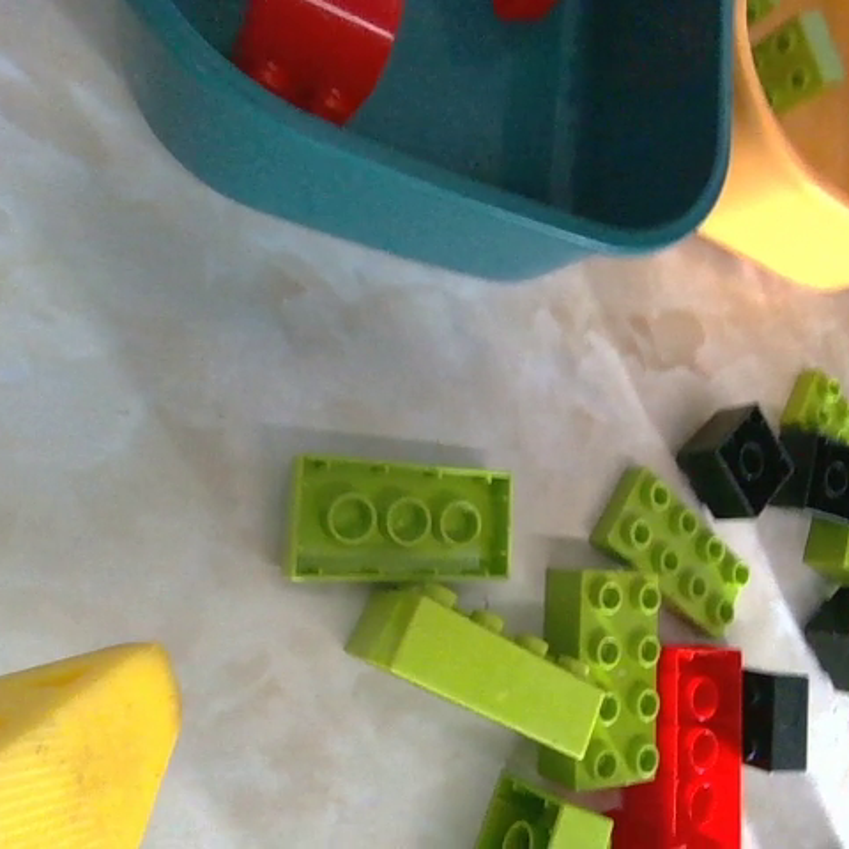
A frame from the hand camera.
Which direction, right or left as seen in the image, should the lime brick at (646,529) be nudged to get it closer to the red lego at (315,52)? left
To crop away whatever lies beyond the green brick at (370,520), on the side opposite the lime brick at (646,529), which edge of the image would you trim, right or left? left
